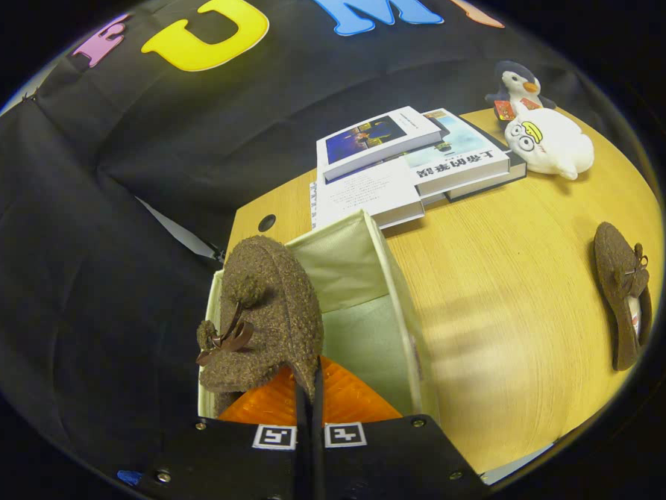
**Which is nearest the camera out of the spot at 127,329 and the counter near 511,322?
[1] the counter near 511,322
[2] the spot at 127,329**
[1] the counter near 511,322

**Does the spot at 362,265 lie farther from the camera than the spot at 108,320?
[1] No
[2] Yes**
[1] No

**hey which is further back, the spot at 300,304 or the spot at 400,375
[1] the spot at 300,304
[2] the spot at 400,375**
[2] the spot at 400,375

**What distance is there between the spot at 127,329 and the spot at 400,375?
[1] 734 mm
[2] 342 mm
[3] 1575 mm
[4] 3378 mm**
[1] 734 mm

